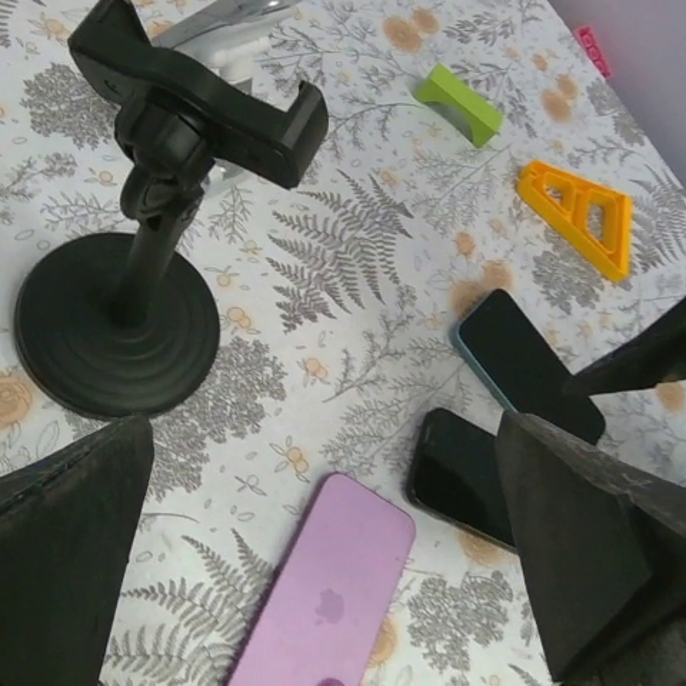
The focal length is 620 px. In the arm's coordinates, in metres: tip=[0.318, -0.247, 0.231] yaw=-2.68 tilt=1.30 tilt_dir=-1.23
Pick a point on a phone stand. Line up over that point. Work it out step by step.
Phone stand: pixel (117, 325)
Going straight down, the gripper lands at: (158, 527)
Offset right in the image: about -0.038 m
Offset up in the image: about 0.103 m
Image right, in the arm's axes = (cos(yaw), sin(yaw)) = (cos(-2.68), sin(-2.68)) = (-0.895, -0.445)
Image up, in the arm's axes = (-sin(yaw), cos(yaw)) = (0.445, -0.895)
Move = offset right * image right + offset up * image up = -0.038 * (-0.895, -0.445) + 0.103 * (0.445, -0.895) = (0.080, -0.075) m
Target = tip + move = (0.318, -0.247) + (0.080, -0.075) = (0.398, -0.322) m
Length of the move = sqrt(0.080^2 + (-0.075)^2) = 0.110 m
Lined up already (within 0.02 m)? 0.110 >= 0.02, so no
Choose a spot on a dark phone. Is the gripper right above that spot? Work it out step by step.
Dark phone: pixel (453, 486)
Going straight down, the gripper lands at: (158, 527)
Offset right in the image: about 0.189 m
Offset up in the image: about 0.036 m
Image right, in the arm's axes = (cos(yaw), sin(yaw)) = (cos(-2.68), sin(-2.68)) = (-0.895, -0.445)
Image up, in the arm's axes = (-sin(yaw), cos(yaw)) = (0.445, -0.895)
Move = offset right * image right + offset up * image up = 0.189 * (-0.895, -0.445) + 0.036 * (0.445, -0.895) = (-0.153, -0.116) m
Target = tip + move = (0.318, -0.247) + (-0.153, -0.116) = (0.165, -0.363) m
Length of the move = sqrt((-0.153)^2 + (-0.116)^2) = 0.192 m
Lined up (within 0.02 m)? 0.192 >= 0.02, so no
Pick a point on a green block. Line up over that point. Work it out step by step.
Green block: pixel (445, 92)
Going straight down, the gripper lands at: (158, 527)
Offset right in the image: about 0.191 m
Offset up in the image: about 0.363 m
Image right, in the arm's axes = (cos(yaw), sin(yaw)) = (cos(-2.68), sin(-2.68)) = (-0.895, -0.445)
Image up, in the arm's axes = (-sin(yaw), cos(yaw)) = (0.445, -0.895)
Move = offset right * image right + offset up * image up = 0.191 * (-0.895, -0.445) + 0.363 * (0.445, -0.895) = (-0.009, -0.410) m
Target = tip + move = (0.318, -0.247) + (-0.009, -0.410) = (0.309, -0.657) m
Length of the move = sqrt((-0.009)^2 + (-0.410)^2) = 0.410 m
Lined up already (within 0.02 m)? 0.410 >= 0.02, so no
